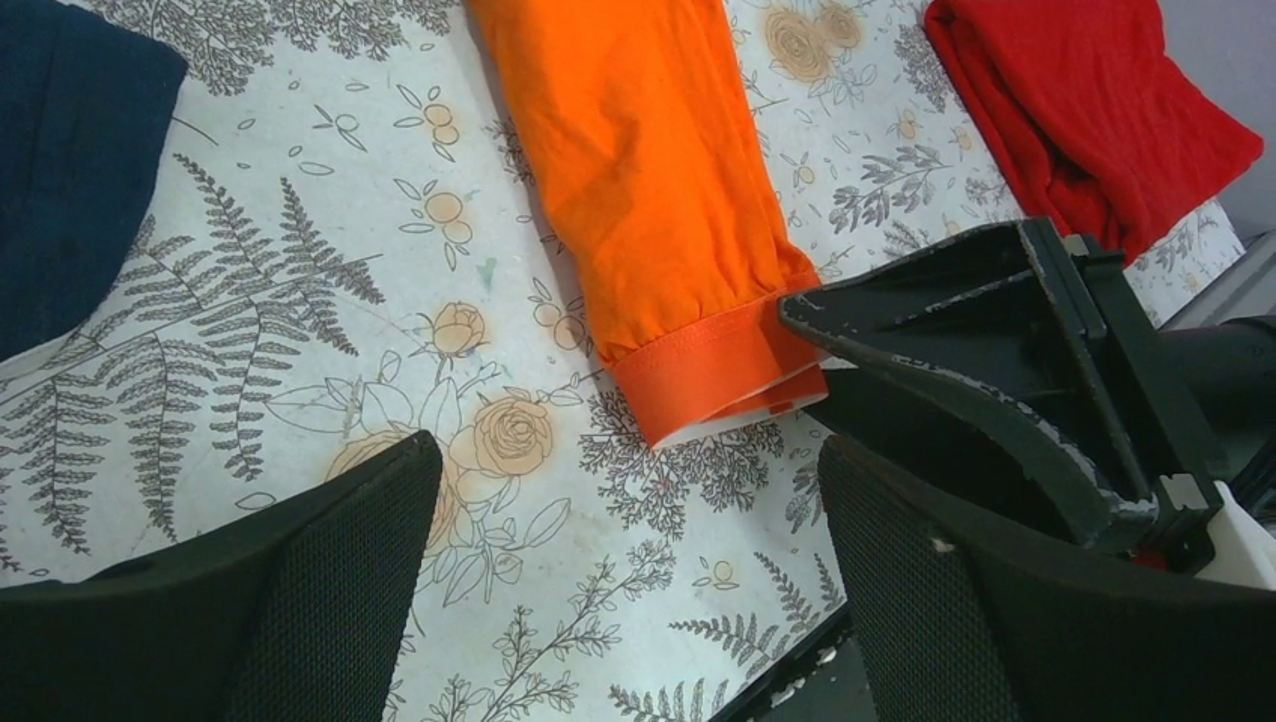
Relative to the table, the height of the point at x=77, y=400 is 0.0 cm.
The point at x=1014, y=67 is 3.0 cm above the table.
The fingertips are 7.3 cm off the table.
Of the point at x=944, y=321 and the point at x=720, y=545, the point at x=720, y=545 is lower.
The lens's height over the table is 20.8 cm.
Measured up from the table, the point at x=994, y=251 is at 9.0 cm.
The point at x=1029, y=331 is 9.6 cm above the table.
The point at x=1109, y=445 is 11.9 cm above the table.
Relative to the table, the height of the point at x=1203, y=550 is 12.3 cm.
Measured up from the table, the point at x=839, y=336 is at 5.7 cm.
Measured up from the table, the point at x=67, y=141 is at 1.7 cm.
